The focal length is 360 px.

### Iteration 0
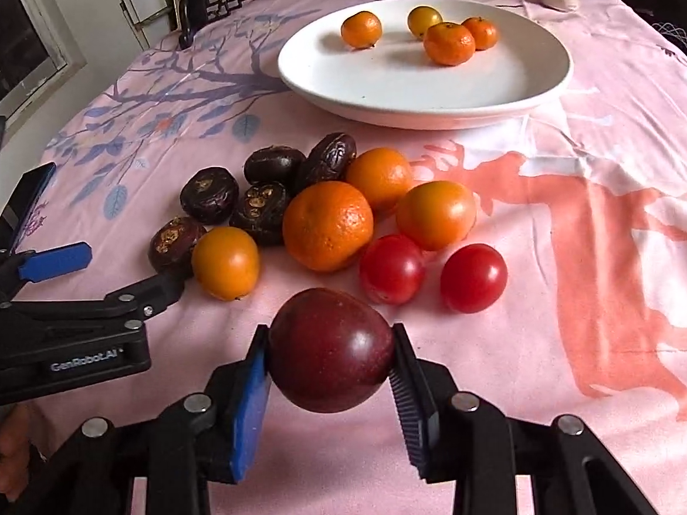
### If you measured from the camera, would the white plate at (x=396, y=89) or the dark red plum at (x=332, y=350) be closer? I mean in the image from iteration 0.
The dark red plum


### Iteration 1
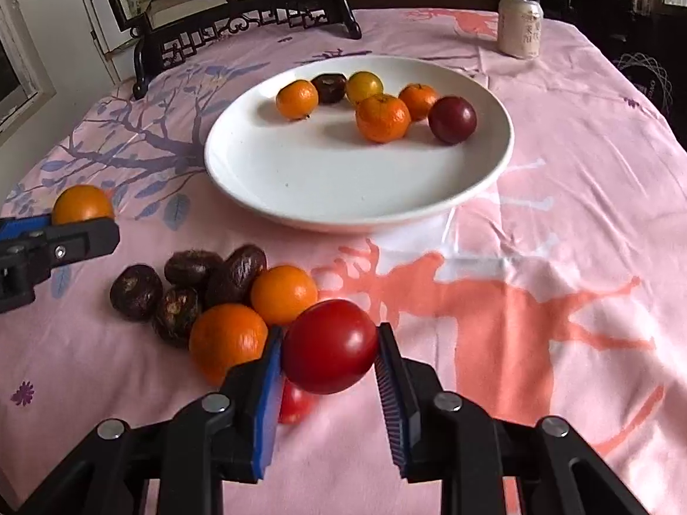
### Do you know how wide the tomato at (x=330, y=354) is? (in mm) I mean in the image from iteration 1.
Approx. 32 mm

